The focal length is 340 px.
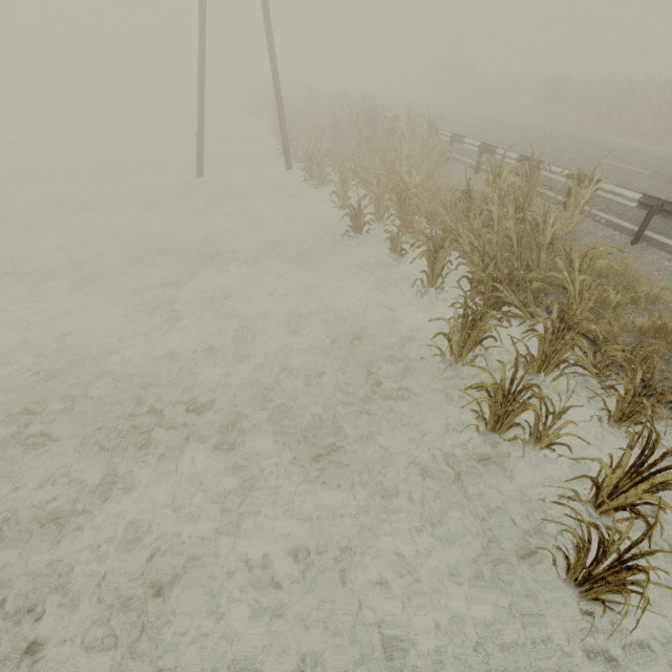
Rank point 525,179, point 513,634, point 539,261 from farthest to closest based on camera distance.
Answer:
point 525,179, point 539,261, point 513,634

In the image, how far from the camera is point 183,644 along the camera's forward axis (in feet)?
10.9

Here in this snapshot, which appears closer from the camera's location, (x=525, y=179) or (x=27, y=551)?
(x=27, y=551)

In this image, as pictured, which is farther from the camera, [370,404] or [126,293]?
[126,293]

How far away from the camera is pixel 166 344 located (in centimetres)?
684

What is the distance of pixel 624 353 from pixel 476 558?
10.1ft

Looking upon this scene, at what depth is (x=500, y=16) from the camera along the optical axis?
34.5 m

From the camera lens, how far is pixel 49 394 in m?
5.95

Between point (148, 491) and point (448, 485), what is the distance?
13.1 feet

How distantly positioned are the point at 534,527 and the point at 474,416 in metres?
1.61

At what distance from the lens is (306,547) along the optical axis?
393cm

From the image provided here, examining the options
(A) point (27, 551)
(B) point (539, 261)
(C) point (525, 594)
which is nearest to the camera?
(C) point (525, 594)

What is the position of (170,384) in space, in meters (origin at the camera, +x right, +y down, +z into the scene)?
(-2.95, 0.87, 5.99)

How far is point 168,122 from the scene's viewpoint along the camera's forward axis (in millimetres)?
30359

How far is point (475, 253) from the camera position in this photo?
6172 mm

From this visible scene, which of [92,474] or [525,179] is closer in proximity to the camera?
[92,474]

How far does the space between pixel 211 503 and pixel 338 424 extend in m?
2.02

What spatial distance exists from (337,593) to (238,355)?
13.8 ft

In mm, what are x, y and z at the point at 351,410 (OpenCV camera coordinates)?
(245, 1189, 5398)

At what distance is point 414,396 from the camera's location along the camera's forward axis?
5551mm

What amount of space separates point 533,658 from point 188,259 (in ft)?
34.0

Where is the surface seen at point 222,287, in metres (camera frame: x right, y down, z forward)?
(-2.87, -1.23, 8.46)

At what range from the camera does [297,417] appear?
5336 mm
